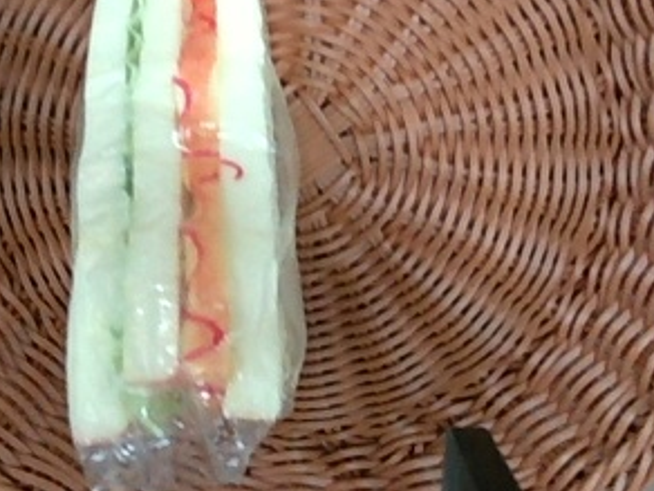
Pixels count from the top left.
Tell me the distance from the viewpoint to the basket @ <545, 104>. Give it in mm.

283

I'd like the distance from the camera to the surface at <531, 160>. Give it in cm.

29.0

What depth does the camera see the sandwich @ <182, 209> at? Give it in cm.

20.6

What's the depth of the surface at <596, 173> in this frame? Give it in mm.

295

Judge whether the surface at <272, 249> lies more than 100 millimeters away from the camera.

Yes

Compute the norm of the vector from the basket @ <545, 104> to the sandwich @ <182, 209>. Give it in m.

0.135

